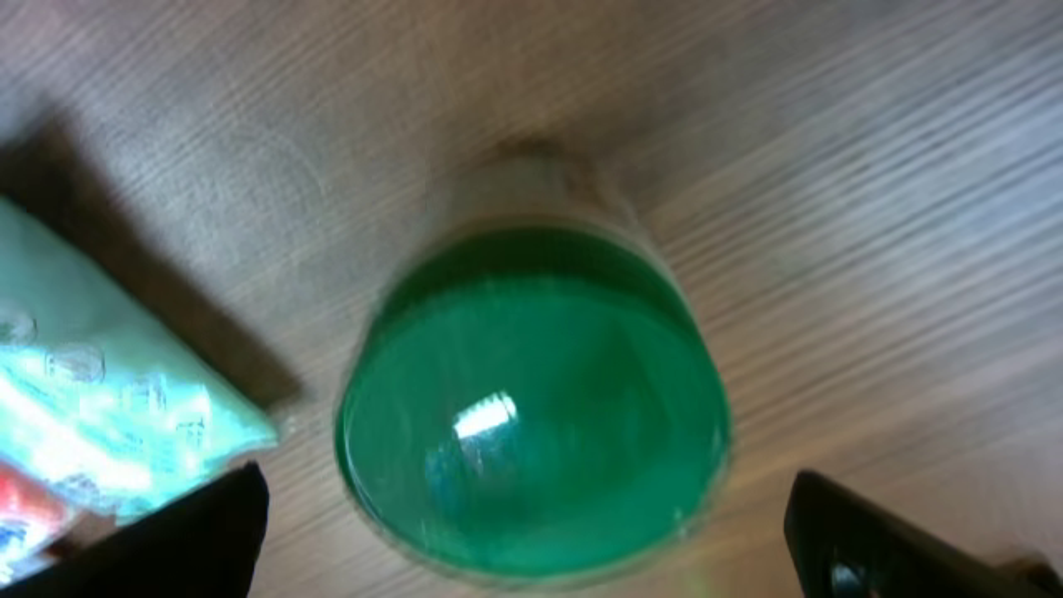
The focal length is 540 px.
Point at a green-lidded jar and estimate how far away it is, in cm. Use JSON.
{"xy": [533, 421], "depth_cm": 8.6}
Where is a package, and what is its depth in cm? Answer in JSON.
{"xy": [127, 422], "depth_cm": 15.7}
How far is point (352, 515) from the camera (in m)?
0.21
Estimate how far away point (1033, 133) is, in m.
0.15
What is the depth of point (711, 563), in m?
0.23
